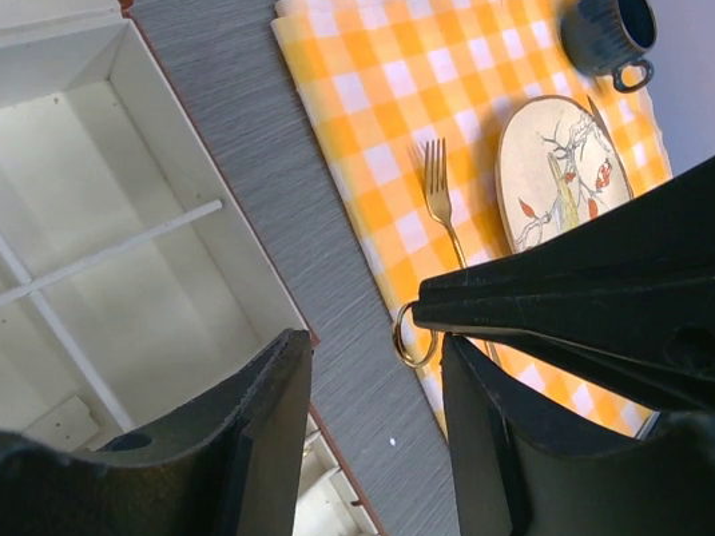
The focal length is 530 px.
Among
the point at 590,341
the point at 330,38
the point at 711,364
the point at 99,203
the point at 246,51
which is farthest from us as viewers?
the point at 330,38

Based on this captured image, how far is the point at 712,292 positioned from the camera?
8.8 centimetres

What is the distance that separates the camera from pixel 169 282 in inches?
10.95

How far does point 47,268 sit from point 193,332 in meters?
0.073

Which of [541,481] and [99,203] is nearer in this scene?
[541,481]

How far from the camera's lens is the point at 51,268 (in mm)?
250

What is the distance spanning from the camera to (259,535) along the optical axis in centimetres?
8.4

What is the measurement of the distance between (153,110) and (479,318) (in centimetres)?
19.8

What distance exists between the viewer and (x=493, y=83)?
0.449m

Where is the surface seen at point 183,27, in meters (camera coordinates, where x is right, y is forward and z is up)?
(-0.100, 0.308, 0.138)

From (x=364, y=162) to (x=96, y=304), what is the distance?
0.609 ft

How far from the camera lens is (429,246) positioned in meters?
0.382

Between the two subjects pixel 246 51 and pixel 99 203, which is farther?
pixel 246 51

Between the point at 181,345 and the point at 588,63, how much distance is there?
0.477 m

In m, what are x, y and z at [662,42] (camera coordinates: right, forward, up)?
(0.358, 0.597, 0.266)

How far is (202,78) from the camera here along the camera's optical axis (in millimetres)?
309

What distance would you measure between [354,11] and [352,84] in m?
0.058

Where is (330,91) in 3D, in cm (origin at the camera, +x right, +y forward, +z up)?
(-1.7, 34.9, 11.6)

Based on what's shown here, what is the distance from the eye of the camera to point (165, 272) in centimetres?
27.8

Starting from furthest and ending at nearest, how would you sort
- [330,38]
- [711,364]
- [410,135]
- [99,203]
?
[410,135]
[330,38]
[99,203]
[711,364]

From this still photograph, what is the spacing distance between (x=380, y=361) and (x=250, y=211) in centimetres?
12.8

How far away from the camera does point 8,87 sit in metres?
0.233

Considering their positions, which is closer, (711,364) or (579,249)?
(711,364)
